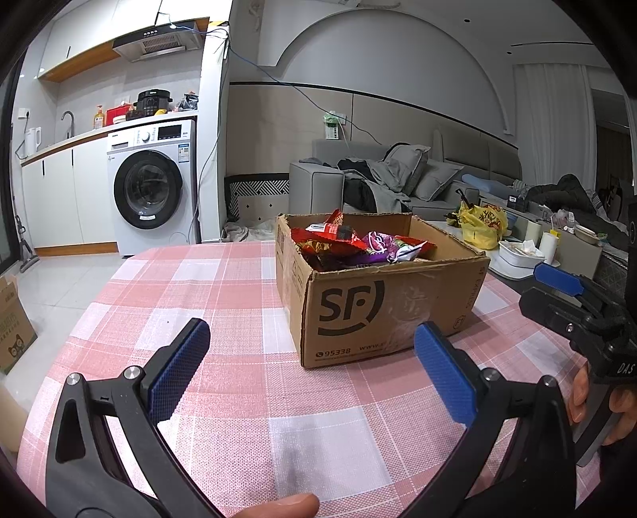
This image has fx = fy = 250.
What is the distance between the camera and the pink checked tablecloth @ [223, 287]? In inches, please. The depth is 17.7 inches.
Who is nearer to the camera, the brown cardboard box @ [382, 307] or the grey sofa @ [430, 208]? That would be the brown cardboard box.
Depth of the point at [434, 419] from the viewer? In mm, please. 198 millimeters or so.
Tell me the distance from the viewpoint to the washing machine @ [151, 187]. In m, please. It's roughly 1.656 meters from the lens.
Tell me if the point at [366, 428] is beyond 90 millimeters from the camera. yes
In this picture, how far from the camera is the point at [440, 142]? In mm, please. 2579 millimeters from the camera.
